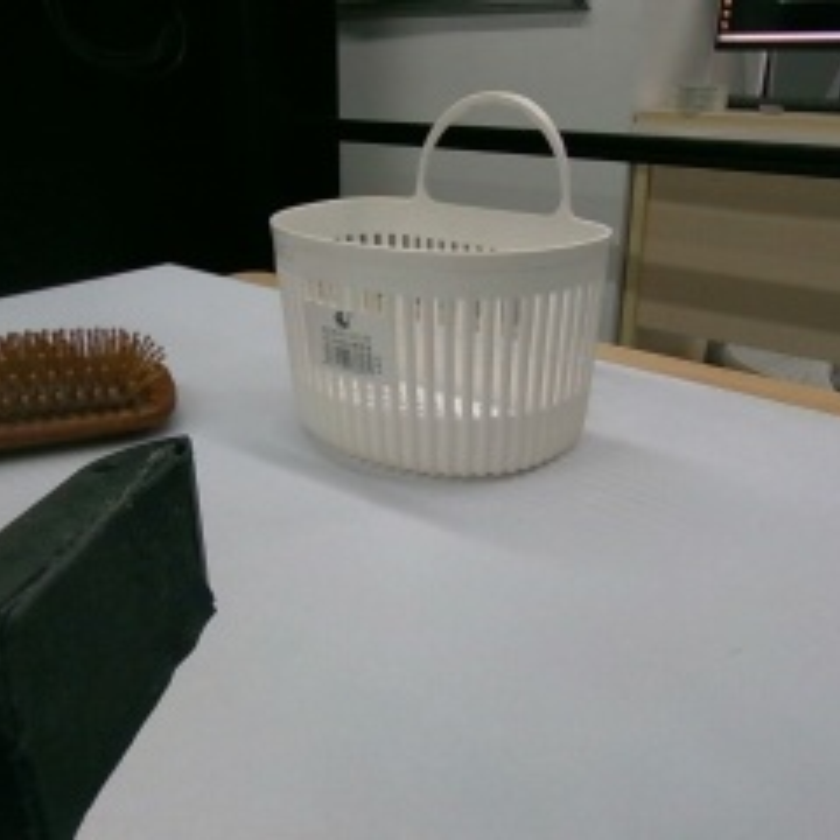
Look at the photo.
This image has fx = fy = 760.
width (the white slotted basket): 14 centimeters.
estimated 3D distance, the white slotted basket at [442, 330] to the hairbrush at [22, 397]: 19 centimeters.
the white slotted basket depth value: 30 centimeters.
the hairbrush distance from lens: 33 centimeters.
